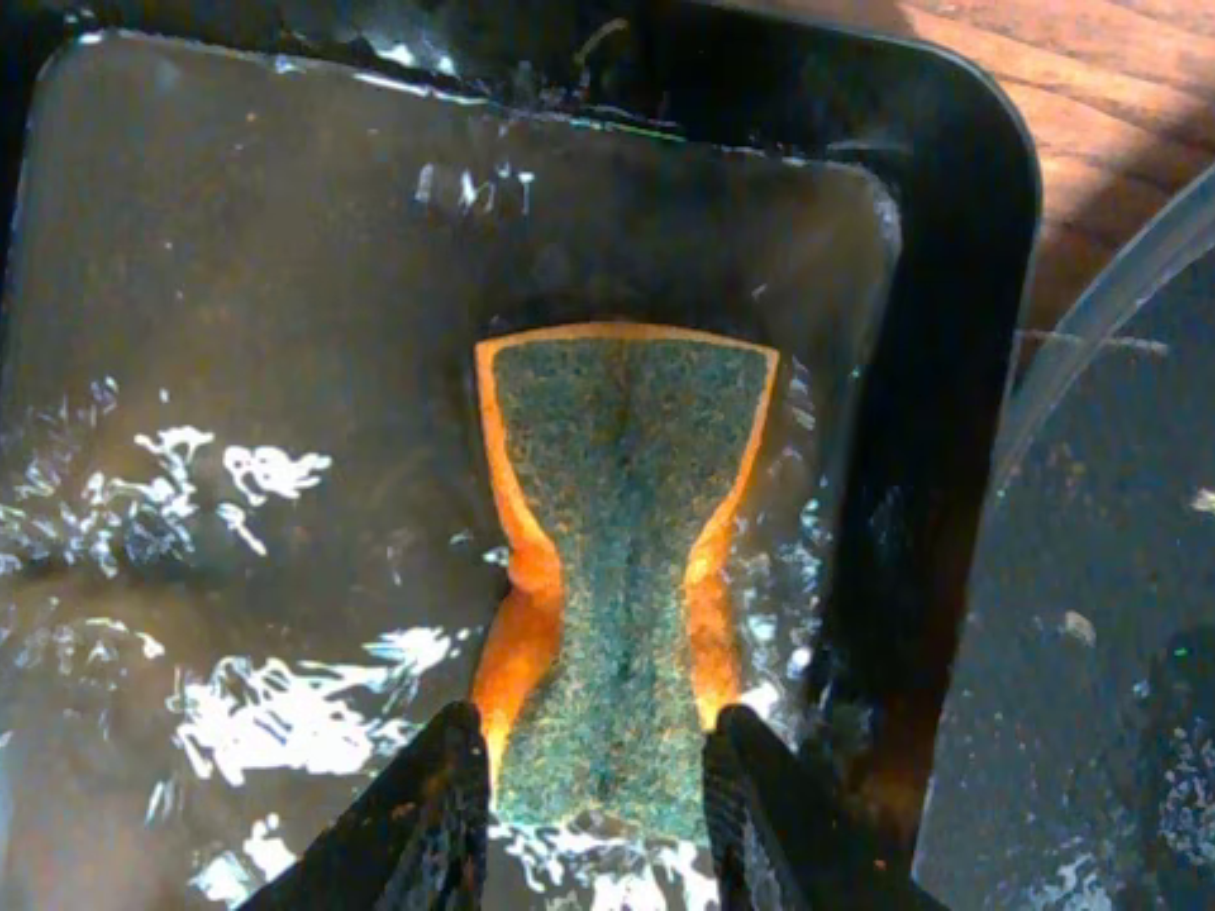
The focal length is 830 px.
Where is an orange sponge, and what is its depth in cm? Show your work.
Pixel: (629, 535)
Edges: (579, 818), (632, 325)
Size in pixels = √((632 − 579)² + (818 − 325)²) = 496 px
True size ≈ 8.1 cm
Distance from the camera = focal length × true size ÷ size in pixels = 830 × 8.1 ÷ 496 = 13.6 cm
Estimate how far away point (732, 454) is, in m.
0.136
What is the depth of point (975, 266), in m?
0.141
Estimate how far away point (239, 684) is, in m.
0.162
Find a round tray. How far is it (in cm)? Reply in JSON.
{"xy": [1211, 570], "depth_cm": 17.4}
